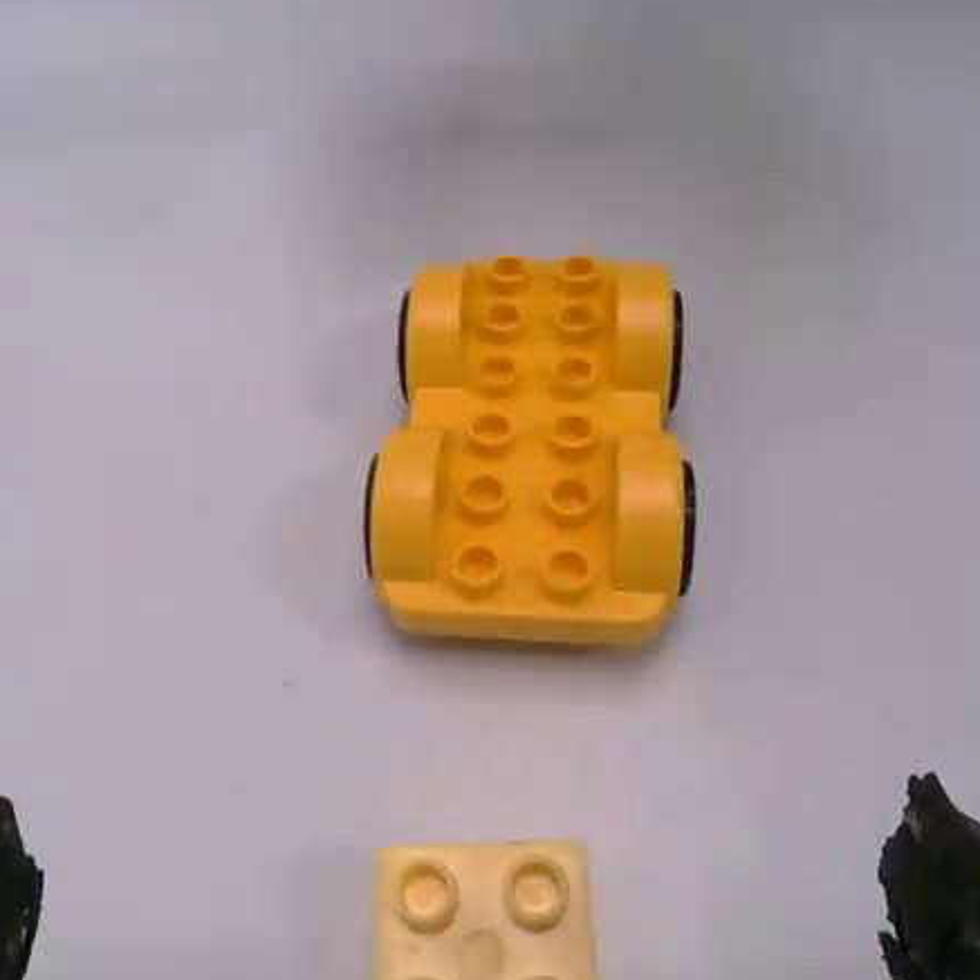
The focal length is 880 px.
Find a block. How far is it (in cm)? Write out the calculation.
Pixel: (485, 958)
Edges: (373, 951), (595, 951)
Size in pixels = 595 - 373 = 222 px
True size ~ 3.1 cm
Depth = focal length * true size / size in pixels = 880 * 3.1 / 222 = 12.3 cm
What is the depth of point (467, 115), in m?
0.28
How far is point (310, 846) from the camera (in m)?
0.15
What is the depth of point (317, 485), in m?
0.20
